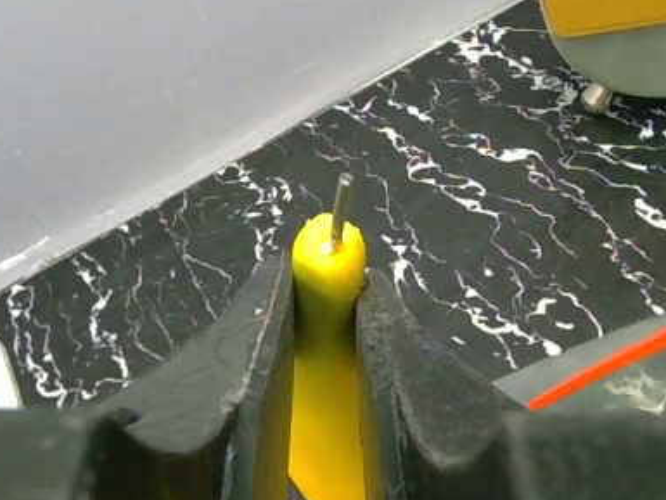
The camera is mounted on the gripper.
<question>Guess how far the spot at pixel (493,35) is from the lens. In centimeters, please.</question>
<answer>71.0 centimeters, roughly.</answer>
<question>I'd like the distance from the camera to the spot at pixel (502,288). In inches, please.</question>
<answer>Approximately 20.4 inches.</answer>
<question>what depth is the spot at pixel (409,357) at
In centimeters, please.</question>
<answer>Approximately 9.9 centimeters.</answer>
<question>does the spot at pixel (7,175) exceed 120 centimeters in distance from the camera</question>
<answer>nope</answer>
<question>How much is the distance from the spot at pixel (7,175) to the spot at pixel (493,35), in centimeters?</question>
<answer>Approximately 46.0 centimeters.</answer>
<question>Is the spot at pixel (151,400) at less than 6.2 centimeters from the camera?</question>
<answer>nope</answer>
